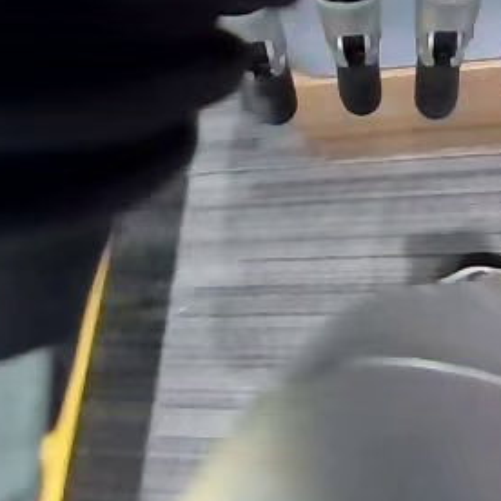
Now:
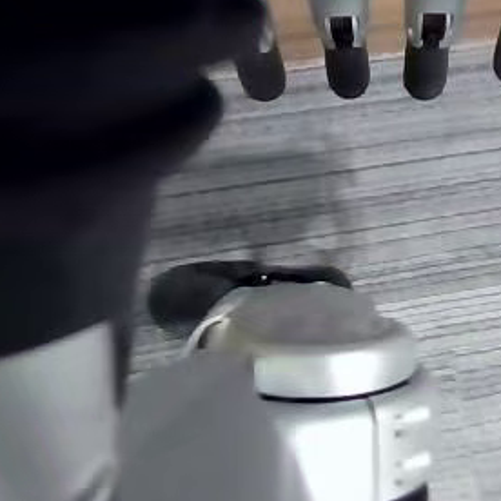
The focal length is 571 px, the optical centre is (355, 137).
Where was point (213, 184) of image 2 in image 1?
[370, 252]
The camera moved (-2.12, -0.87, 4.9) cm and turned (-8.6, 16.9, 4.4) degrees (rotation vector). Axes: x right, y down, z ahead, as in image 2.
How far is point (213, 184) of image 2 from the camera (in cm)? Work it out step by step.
Match in image 1: (370, 252)
Lens distortion: small
Corrected for the turn = (370, 252) rotated by (8.6, -16.9, -4.4) degrees = (205, 172)
Disparity in y = 172 - 184 = -12 px
Pixels from centre = 172 - 137 = 35 px
Depth = (focal length * move down - pixels from centre * move ahead) / disparity = (571 * (-0.87) - 35 * 4.9) / (-12) = (-496.77 - 171.5) / (-12) = -668.27 / (-12) = 55.7 cm
